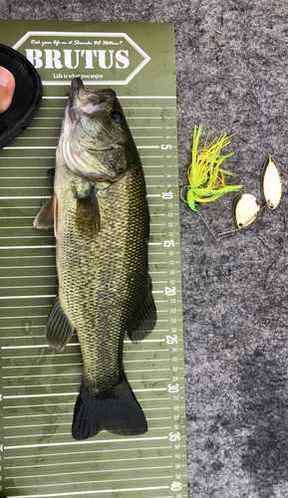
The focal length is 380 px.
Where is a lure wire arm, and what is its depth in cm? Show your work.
Position in the image: (238, 227)
Endpoints: (210, 232), (272, 207)
Size in pixels = sqrt((272 - 210)^2 + (232 - 207)^2) = 67 px
Real size: about 7.0 cm
Depth = focal length * real size / size in pixels = 380 * 7.0 / 67 = 39.7 cm
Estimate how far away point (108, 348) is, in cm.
34.7
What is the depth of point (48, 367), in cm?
37.3
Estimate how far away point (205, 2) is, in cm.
39.8
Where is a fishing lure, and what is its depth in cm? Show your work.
Position in the image: (207, 171)
Endpoints: (197, 210), (208, 132)
Size in pixels = sqrt((208 - 197)^2 + (210 - 132)^2) = 79 px
Real size: about 7.9 cm
Depth = focal length * real size / size in pixels = 380 * 7.9 / 79 = 38.0 cm
